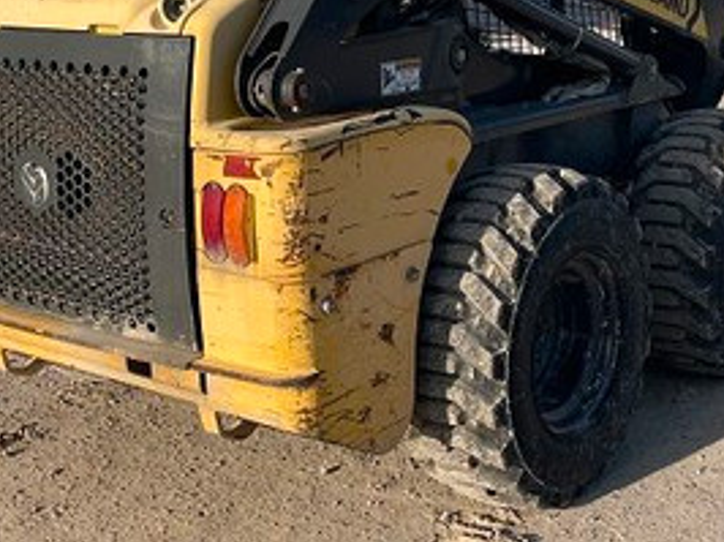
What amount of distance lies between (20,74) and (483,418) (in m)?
1.62

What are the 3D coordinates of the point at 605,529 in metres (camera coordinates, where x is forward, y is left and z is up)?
(4.01, -0.69, -0.73)

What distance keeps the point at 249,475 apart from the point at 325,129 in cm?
137

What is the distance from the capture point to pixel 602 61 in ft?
16.3

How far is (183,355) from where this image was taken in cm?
364

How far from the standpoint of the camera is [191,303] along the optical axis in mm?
3624

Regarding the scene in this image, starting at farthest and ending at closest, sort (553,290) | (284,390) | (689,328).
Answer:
1. (689,328)
2. (553,290)
3. (284,390)

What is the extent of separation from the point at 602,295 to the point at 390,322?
0.95 metres

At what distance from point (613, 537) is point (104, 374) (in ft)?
4.88

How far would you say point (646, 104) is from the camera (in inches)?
212

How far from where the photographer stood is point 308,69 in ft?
11.9

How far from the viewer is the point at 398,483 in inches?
171

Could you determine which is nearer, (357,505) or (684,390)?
(357,505)

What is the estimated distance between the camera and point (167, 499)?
13.9 ft

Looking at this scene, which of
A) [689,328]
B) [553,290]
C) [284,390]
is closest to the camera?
[284,390]

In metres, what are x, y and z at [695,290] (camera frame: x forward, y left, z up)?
(4.86, -1.16, -0.06)

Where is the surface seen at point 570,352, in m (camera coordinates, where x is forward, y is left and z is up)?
(4.39, -0.65, -0.25)

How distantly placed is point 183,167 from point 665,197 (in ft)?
6.80

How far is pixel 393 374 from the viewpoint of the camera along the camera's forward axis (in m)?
3.71

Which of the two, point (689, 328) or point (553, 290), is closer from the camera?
point (553, 290)

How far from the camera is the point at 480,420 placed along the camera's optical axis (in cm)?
381

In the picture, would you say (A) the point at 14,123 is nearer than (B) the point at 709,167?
Yes

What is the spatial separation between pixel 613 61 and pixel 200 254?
2.08 m
